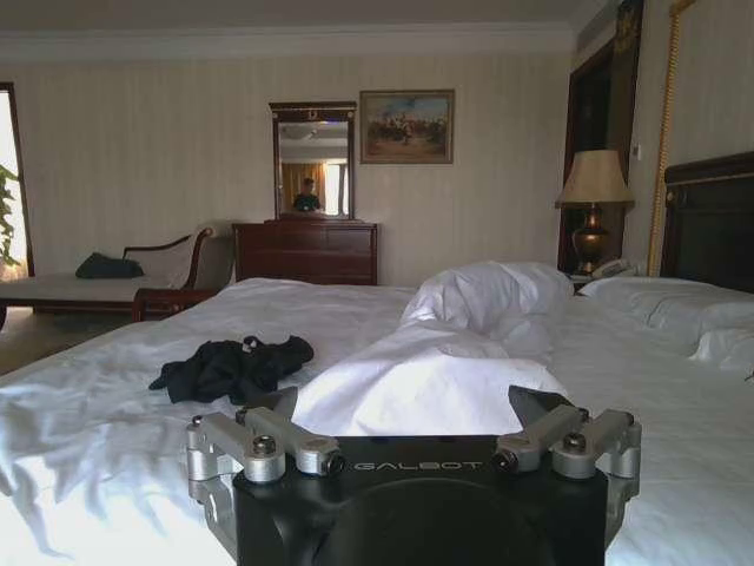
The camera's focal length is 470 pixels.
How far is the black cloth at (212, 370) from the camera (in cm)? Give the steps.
Physical size: about 26.6 cm
Edges: (161, 370), (296, 370)
Size in the image = 296 - 161 = 135 px
Distance from the camera = focal length * physical size / size in the image = 470 * 26.6 / 135 = 92.6 cm
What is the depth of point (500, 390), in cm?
39.7
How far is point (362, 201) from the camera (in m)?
4.053
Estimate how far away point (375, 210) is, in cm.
406.0
